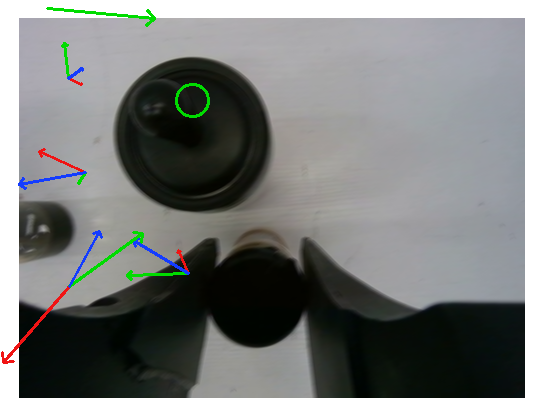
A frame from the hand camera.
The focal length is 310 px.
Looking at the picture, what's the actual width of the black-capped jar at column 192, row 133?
2.4 in
